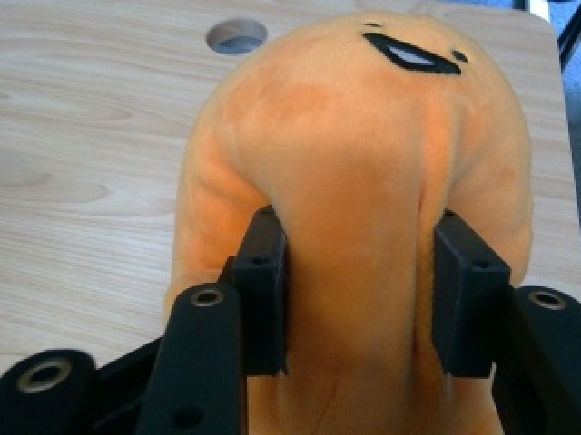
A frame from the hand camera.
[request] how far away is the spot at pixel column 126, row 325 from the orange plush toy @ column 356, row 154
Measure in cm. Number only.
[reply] 16.8
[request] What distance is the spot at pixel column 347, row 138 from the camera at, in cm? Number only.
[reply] 7.9
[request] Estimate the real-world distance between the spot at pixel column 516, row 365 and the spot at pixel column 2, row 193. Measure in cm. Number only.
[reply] 28.7
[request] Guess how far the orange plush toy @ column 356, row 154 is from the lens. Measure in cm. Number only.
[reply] 7.9
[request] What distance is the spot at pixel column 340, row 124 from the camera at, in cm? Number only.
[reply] 7.9
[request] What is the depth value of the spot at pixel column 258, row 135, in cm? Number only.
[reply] 8.6
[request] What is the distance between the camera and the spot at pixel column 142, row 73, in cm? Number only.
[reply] 30.4
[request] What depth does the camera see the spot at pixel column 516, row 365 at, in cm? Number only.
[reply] 6.6
